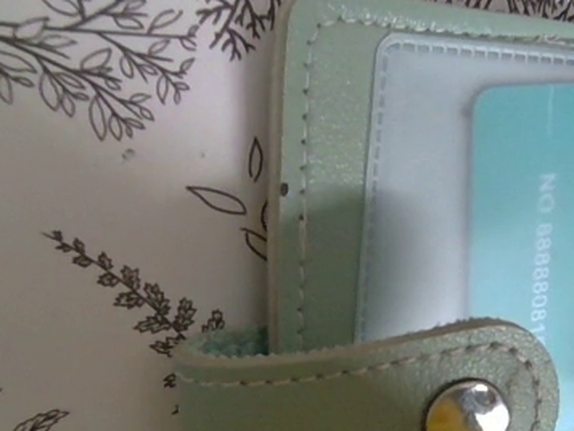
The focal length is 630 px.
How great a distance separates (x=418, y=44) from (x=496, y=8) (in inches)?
0.78

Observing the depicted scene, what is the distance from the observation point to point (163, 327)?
7.8cm

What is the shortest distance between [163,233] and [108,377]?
1.9cm

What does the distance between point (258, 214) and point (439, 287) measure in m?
0.027

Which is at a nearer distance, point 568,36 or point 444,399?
point 444,399

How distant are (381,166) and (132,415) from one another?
0.145 ft

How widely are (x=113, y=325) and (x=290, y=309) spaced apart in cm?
2.1

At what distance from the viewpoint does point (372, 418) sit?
68 millimetres

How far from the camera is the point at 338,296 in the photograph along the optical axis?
80 millimetres

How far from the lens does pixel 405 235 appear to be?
0.082 meters

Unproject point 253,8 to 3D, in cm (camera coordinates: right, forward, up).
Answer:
(-0.4, 7.6, 2.4)

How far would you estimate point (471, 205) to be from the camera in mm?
84

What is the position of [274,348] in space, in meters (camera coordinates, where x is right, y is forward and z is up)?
(-0.002, 0.080, -0.017)

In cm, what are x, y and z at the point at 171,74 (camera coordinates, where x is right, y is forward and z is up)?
(-1.3, 7.4, 1.6)

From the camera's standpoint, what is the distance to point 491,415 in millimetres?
69

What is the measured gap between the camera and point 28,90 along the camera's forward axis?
6.8 centimetres

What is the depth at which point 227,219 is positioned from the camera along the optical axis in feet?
0.260

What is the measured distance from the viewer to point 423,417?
0.069 meters

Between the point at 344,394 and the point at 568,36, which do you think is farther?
the point at 568,36

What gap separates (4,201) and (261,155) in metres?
0.029
